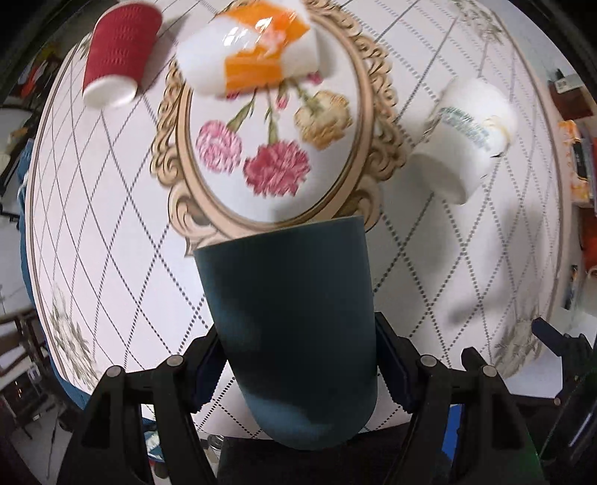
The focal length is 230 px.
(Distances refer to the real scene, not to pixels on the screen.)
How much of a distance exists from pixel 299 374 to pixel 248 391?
30mm

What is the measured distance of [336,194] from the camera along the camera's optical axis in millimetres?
158

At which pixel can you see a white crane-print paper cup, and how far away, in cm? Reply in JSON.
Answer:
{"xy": [462, 138], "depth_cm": 10.0}

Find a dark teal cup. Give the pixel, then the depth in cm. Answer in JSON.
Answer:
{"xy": [294, 328], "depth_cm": 6.8}

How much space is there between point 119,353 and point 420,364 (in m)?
0.280

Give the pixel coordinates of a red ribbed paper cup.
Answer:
[115,52]

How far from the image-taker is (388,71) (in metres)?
0.143

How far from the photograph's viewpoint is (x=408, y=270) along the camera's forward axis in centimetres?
16.5

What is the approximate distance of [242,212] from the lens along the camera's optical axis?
16.0cm

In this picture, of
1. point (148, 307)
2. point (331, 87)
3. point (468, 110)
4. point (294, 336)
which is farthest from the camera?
point (148, 307)

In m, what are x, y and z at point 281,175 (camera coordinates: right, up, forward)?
(-0.014, 0.055, 0.157)

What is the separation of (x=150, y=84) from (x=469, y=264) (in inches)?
13.77

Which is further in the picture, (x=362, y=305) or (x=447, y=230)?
(x=447, y=230)

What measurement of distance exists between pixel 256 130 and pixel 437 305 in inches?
8.10

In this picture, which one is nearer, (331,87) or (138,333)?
(331,87)

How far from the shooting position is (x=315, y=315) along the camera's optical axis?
6.7 centimetres

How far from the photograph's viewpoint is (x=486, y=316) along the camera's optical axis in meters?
0.170

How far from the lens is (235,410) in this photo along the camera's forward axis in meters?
0.182

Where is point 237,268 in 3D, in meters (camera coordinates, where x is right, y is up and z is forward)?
(-0.019, -0.005, 0.066)

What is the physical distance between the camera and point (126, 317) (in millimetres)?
172
